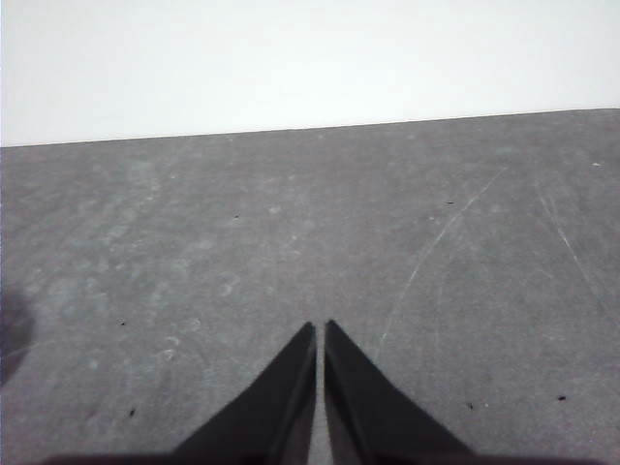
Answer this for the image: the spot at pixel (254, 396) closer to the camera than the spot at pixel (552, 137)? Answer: yes
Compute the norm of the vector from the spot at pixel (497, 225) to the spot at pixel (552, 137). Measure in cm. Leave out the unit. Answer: 27.7
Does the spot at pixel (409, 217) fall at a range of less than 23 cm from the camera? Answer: no
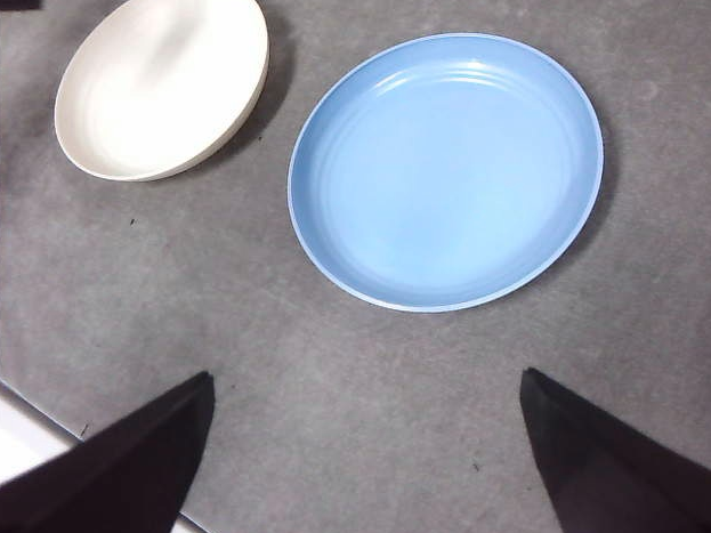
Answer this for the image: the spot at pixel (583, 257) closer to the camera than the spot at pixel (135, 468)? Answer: no
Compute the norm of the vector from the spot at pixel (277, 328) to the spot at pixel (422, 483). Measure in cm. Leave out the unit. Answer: 13.4
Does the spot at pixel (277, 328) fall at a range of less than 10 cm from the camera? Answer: no
